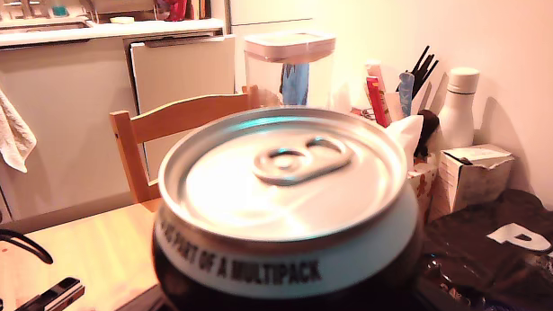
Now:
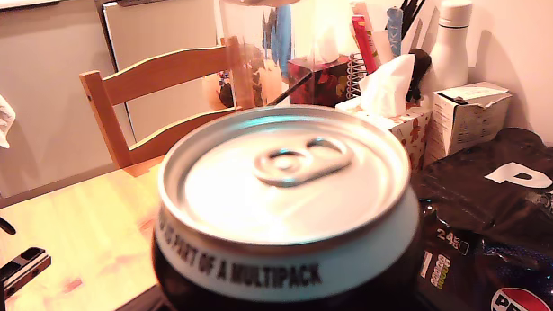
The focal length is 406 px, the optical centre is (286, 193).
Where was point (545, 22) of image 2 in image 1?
[546, 94]
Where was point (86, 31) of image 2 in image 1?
[113, 67]
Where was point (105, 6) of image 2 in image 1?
[132, 46]
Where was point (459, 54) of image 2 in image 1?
[465, 117]
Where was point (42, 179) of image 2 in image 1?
[55, 204]
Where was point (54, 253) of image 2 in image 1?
hidden
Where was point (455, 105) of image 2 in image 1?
[460, 165]
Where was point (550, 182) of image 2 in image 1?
[549, 244]
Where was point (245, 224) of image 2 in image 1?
moved
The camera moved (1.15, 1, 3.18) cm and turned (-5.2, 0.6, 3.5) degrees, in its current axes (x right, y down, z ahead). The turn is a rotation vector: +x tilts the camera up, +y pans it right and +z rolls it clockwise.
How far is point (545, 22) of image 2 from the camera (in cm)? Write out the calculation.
Same point in image 1: (546, 94)
Lens distortion: small
Corrected for the turn = (546, 94) rotated by (5.2, -0.6, -3.5) degrees = (540, 39)
Shift in y = 39 − 22 = 17 px
Pixels from centre = 39 − 193 = -154 px
Depth = (focal length × move down − pixels from centre × move ahead) / shift = (406 × 1 − (-154) × 3.18) / 17 = (406 − (-489.72)) / 17 = 895.72 / 17 = 52.7 cm
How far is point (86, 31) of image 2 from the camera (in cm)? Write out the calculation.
Same point in image 1: (113, 67)
Lens distortion: small
Corrected for the turn = (113, 67) rotated by (5.2, -0.6, -3.5) degrees = (93, 36)
Shift in x = 93 − 86 = 7 px, too small to triangulate
Estimated depth ≈ 168.8 cm
